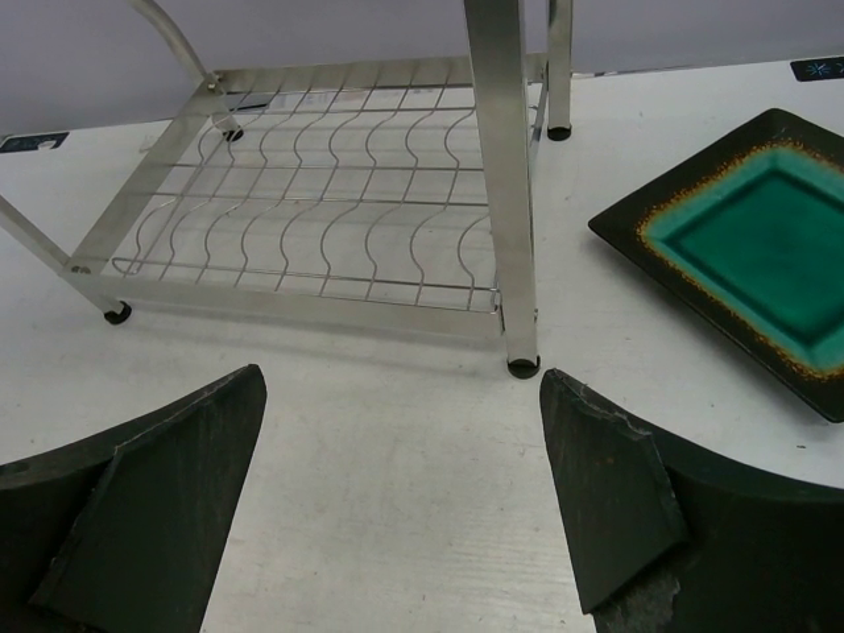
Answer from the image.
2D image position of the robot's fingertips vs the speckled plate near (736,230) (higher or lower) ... lower
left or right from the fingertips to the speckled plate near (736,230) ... right
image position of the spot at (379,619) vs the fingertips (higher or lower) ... lower
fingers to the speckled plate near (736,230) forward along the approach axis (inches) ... 8.7
